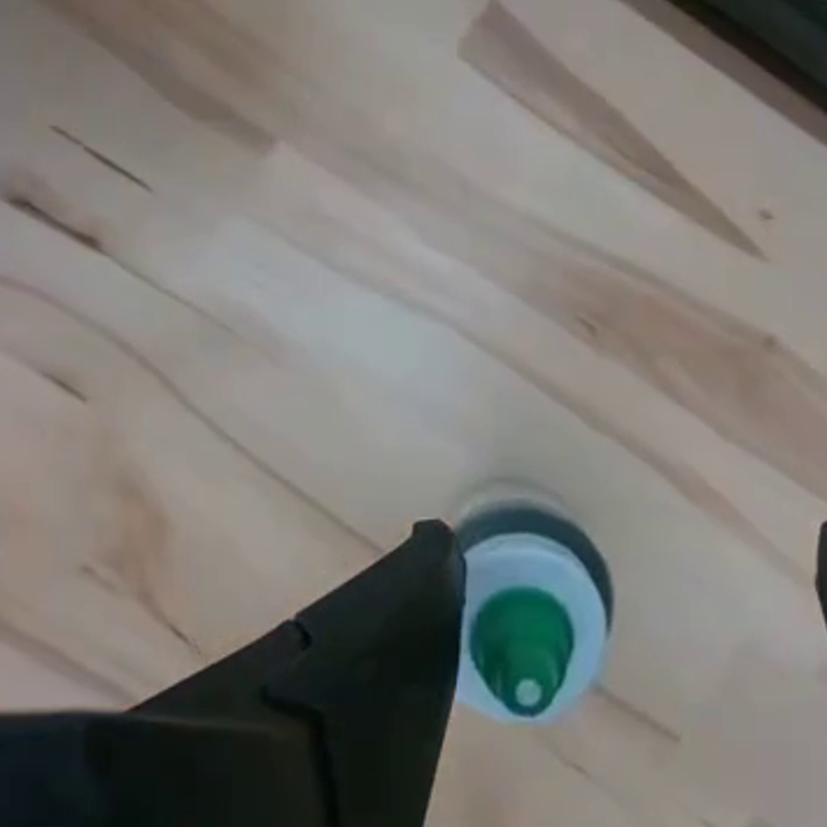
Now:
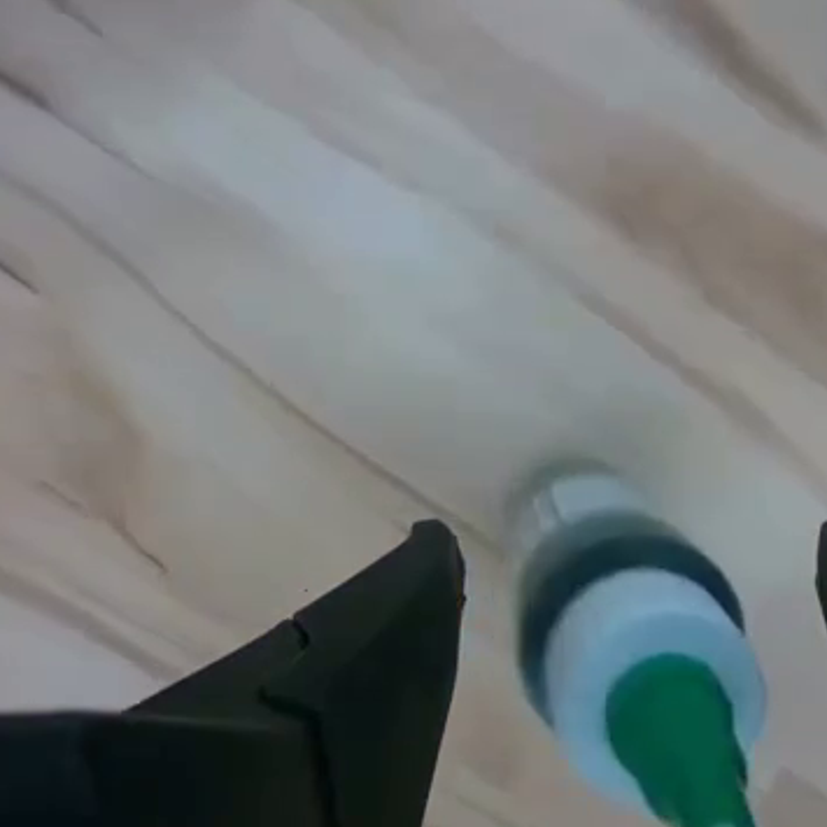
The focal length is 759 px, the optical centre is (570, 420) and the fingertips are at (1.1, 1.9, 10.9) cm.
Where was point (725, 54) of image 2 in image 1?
[673, 194]
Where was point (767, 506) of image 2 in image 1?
[716, 570]
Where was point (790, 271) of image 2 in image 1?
[734, 368]
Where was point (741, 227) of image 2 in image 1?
[691, 332]
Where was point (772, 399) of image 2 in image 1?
[718, 475]
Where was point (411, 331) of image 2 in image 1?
[401, 424]
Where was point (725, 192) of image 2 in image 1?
[676, 304]
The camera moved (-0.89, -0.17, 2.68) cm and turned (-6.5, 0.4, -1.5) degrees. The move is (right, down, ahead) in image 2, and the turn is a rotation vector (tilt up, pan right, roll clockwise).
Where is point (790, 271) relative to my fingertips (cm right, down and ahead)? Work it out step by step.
Match in image 1: (734, 368)
Lens distortion: small
Without the rotation = (734, 368) rotated by (6.5, -0.4, 1.5) degrees = (733, 285)
Shift in x = 733 − 790 = -57 px
Pixels from centre = 733 − 570 = 163 px
Depth = (focal length × move right − pixels from centre × move ahead) ÷ shift = (759 × (-0.89) − 163 × 2.68) ÷ (-57) = (-675.51 − 436.84) ÷ (-57) = -1112.35 ÷ (-57) = 19.5 cm
Right of the camera = (x − centre x) × depth ÷ focal length = (790 − 570) × 19.5 ÷ 759 = 5.7 cm
Down from the camera = (y − centre y) × depth ÷ focal length = (271 − 420) × 19.5 ÷ 759 = -3.8 cm
Offset = (right, down, depth) − fingertips = (5.7, -3.8, 19.5) − (1.1, 1.9, 10.9) = (4.6, -5.7, 8.6) cm
Between the fingers? no
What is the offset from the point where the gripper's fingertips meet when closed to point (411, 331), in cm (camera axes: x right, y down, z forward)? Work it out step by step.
Match in image 1: (401, 424)
Lens distortion: small, but the point shifts too little to triangulate reliably
Depth by eye ≈ 18.0 cm
Right of the camera = (x − centre x) × depth ÷ focal length = (411 − 570) × 18.0 ÷ 759 = -3.8 cm
Down from the camera = (y − centre y) × depth ÷ focal length = (331 − 420) × 18.0 ÷ 759 = -2.1 cm
Offset = (right, down, depth) − fingertips = (-3.8, -2.1, 18.0) − (1.1, 1.9, 10.9) = (-4.9, -4.0, 7.1) cm
Between the fingers? no
